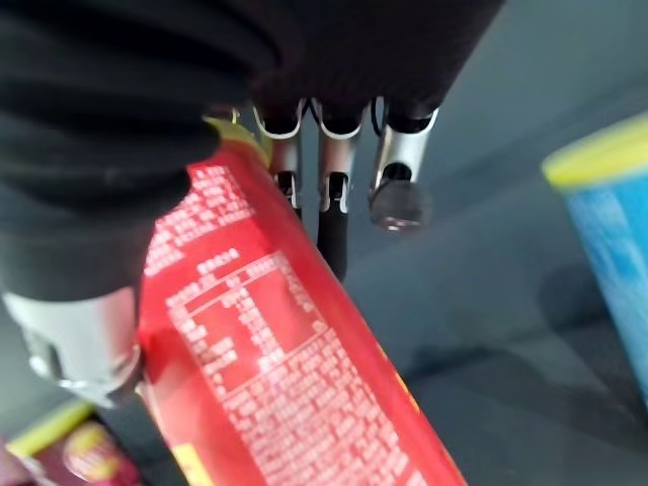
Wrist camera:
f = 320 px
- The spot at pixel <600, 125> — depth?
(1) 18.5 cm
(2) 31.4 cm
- (2) 31.4 cm
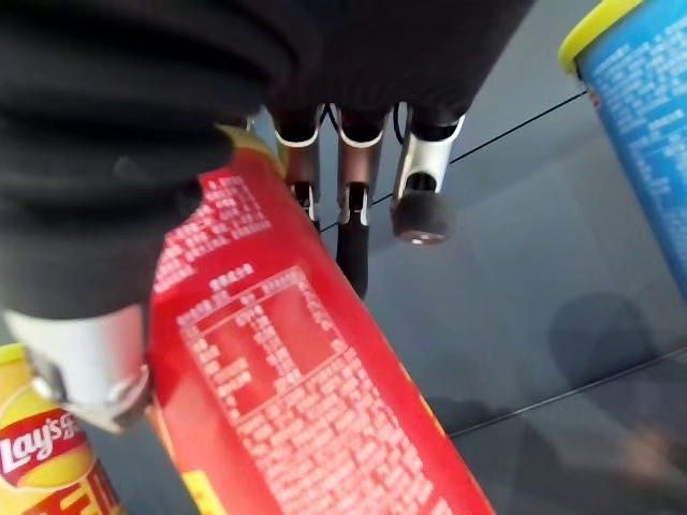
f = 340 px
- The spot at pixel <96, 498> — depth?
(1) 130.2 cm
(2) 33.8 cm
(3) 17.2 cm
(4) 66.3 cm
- (3) 17.2 cm
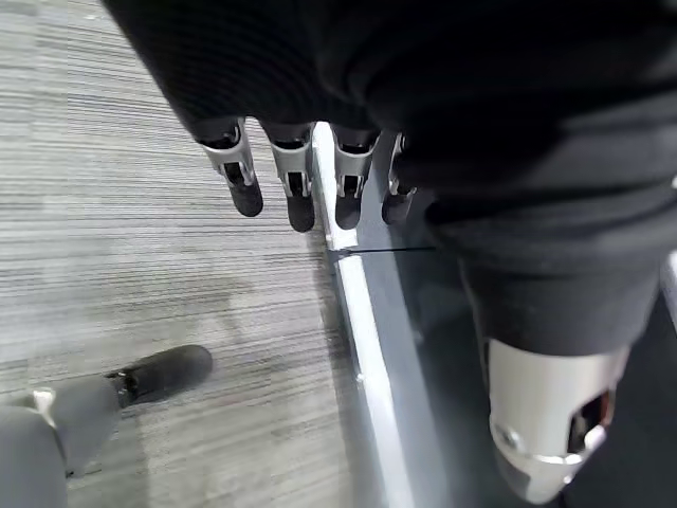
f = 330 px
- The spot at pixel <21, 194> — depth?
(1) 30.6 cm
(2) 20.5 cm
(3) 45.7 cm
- (3) 45.7 cm
